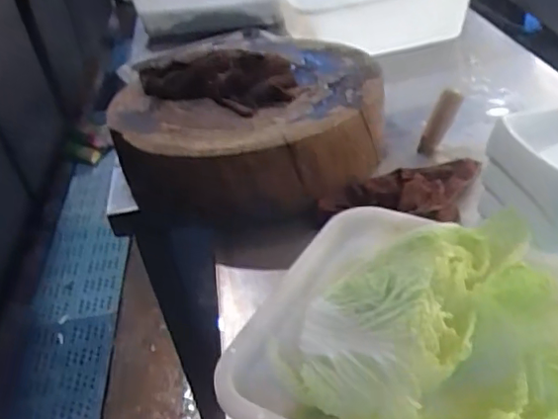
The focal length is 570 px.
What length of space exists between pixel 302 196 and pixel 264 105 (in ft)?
0.490

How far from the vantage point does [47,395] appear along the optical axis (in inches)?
61.04

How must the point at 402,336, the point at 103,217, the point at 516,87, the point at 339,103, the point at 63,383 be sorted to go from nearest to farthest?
1. the point at 402,336
2. the point at 339,103
3. the point at 516,87
4. the point at 63,383
5. the point at 103,217

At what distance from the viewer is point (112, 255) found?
189.2 centimetres

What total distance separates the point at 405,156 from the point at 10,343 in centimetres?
132.7

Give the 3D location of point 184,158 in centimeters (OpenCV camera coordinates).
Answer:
(-11.7, -6.3, 70.9)

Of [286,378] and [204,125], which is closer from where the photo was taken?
[286,378]

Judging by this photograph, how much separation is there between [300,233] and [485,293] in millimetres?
331

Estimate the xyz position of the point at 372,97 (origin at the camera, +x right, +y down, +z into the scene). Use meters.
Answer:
(0.124, -0.149, 0.756)

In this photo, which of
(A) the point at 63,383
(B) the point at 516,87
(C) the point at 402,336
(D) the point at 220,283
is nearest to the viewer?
(C) the point at 402,336

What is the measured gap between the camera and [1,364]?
1.599 metres

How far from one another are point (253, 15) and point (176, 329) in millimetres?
733

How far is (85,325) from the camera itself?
67.54 inches

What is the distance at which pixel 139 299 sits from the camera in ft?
5.665

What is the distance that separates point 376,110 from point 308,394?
43.2 cm

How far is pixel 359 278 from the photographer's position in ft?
1.543

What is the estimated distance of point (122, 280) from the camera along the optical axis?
1823mm

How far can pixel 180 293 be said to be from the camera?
0.906 m

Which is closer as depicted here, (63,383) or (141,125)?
(141,125)

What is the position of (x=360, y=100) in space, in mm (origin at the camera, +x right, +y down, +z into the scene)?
(108, -145, 758)

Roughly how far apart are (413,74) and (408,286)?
752 mm

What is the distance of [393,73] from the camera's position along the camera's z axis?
1.065m
